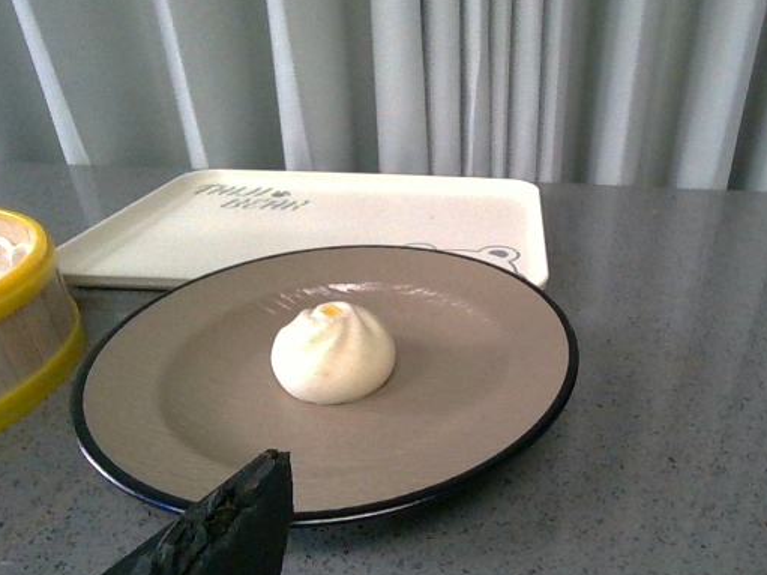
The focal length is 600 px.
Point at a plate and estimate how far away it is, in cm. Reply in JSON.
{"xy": [488, 386], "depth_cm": 28.7}
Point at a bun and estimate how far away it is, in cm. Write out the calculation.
Location: (333, 355)
Endpoints: (270, 353), (395, 353)
Size in pixels = 395 - 270 = 125 px
True size: about 5.9 cm
Depth = focal length * true size / size in pixels = 600 * 5.9 / 125 = 28.3 cm
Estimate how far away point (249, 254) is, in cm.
49.4
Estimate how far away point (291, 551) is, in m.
0.236
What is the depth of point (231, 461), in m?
0.249
